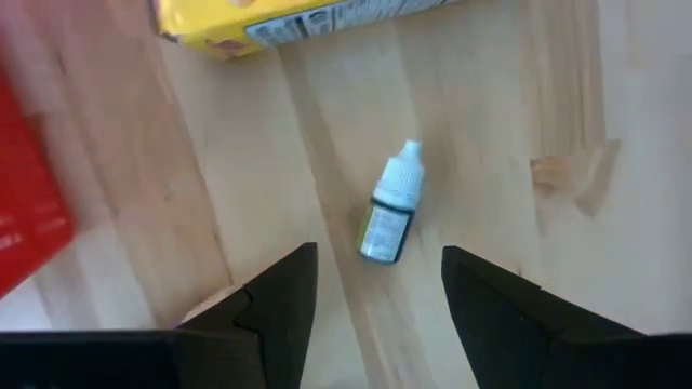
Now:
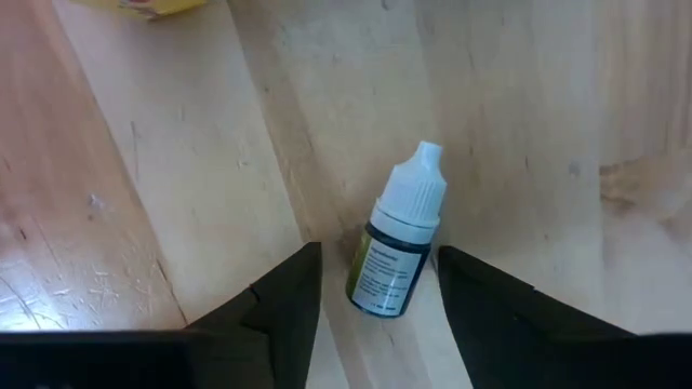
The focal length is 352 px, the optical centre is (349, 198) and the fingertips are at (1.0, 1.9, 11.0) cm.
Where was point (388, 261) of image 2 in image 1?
[385, 222]
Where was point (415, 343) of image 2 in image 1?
[405, 292]
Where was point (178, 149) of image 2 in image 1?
[237, 150]
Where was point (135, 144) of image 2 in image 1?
[206, 146]
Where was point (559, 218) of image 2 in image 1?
[504, 197]
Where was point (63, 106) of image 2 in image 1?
[159, 121]
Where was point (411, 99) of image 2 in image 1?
[399, 113]
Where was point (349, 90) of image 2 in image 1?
[356, 107]
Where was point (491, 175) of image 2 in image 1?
[456, 166]
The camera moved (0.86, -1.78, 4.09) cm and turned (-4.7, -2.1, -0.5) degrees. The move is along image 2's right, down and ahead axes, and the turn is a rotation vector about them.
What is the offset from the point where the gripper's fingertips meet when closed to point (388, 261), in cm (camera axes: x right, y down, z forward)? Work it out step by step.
Same point in image 1: (385, 222)
Lens distortion: small
Without the rotation = (385, 222) rotated by (4.7, 2.1, 0.5) degrees = (398, 193)
Disparity in y = 193 - 261 = -68 px
Pixels from centre = 193 - 198 = -5 px
Depth = (focal length * move down - pixels from centre * move ahead) / disparity = (352 * (-1.78) - (-5) * 4.09) / (-68) = (-626.56 - (-20.45)) / (-68) = -606.11 / (-68) = 8.9 cm
Right of the camera = (x - centre x) * depth / focal length = (388 - 349) * 8.9 / 352 = 1.0 cm
Down from the camera = (y - centre y) * depth / focal length = (261 - 198) * 8.9 / 352 = 1.6 cm
From the fingertips = (right, down, depth) - fingertips = (1.0, 1.6, 8.9) - (1.0, 1.9, 11.0) = (0.0, -0.3, -2.1) cm
Would closing now pinch that exact spot? yes
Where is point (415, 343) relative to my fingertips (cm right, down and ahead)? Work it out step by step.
Same point in image 1: (405, 292)
Lens distortion: small
Without the rotation = (405, 292) rotated by (4.7, 2.1, 0.5) degrees = (416, 263)
Disparity in y = 263 - 343 = -80 px
Pixels from centre = 263 - 198 = 65 px
Depth = (focal length * move down - pixels from centre * move ahead) / disparity = (352 * (-1.78) - 65 * 4.09) / (-80) = (-626.56 - 265.85) / (-80) = -892.41 / (-80) = 11.2 cm
Right of the camera = (x - centre x) * depth / focal length = (415 - 349) * 11.2 / 352 = 2.1 cm
Down from the camera = (y - centre y) * depth / focal length = (343 - 198) * 11.2 / 352 = 4.6 cm
From the fingertips = (right, down, depth) - fingertips = (2.1, 4.6, 11.2) - (1.0, 1.9, 11.0) = (1.1, 2.7, 0.2) cm
Would closing now pinch that exact spot? no
